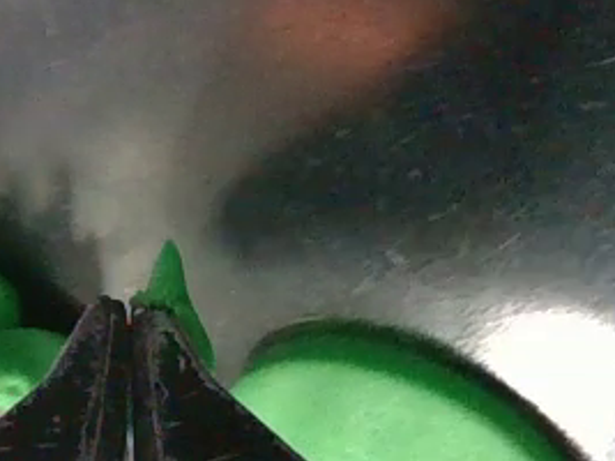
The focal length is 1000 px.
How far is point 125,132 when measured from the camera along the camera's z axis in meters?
0.146

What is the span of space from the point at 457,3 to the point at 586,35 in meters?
0.014

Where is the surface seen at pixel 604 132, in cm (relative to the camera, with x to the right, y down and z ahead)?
(3.0, -1.0, 11.0)

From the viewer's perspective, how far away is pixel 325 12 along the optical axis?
0.119 m

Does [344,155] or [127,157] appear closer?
[344,155]

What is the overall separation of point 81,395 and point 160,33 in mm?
55

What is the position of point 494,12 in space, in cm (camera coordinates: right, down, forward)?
(1.9, -2.3, 10.9)

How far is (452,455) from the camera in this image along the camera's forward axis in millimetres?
140

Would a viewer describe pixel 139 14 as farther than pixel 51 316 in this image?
No

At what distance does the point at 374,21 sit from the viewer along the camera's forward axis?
11.7 centimetres

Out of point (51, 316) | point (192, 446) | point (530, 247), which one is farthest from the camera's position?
point (51, 316)

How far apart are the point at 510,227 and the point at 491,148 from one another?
0.034 feet

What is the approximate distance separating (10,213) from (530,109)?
98 millimetres

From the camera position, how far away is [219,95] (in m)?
0.134

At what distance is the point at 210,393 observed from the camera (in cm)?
10.3

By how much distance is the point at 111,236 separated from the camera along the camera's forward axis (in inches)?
6.32

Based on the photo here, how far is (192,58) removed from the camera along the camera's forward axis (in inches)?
5.21
